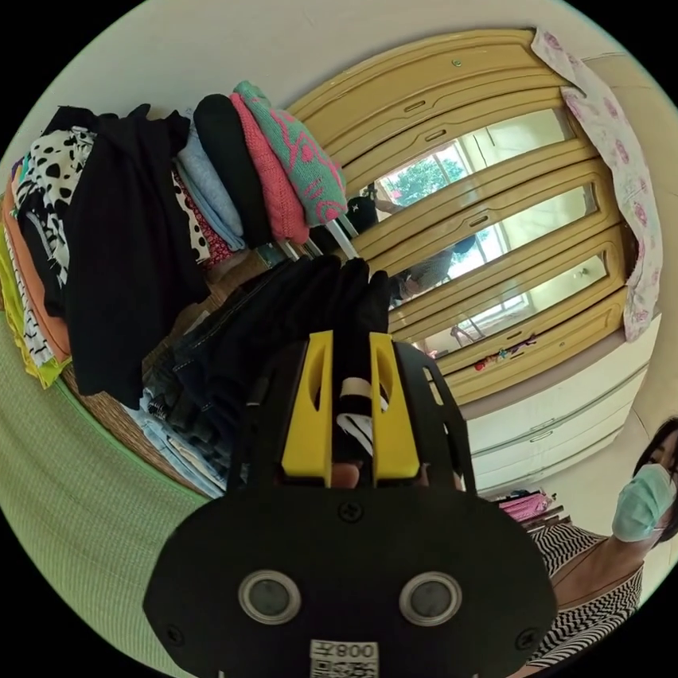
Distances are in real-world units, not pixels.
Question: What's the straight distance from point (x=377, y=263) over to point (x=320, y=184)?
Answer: 410mm

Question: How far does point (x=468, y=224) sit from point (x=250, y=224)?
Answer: 584mm

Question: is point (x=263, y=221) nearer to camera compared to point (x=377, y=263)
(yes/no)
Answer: Yes

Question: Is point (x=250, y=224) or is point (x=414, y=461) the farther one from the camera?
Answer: Point (x=250, y=224)

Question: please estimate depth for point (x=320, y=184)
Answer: 300mm

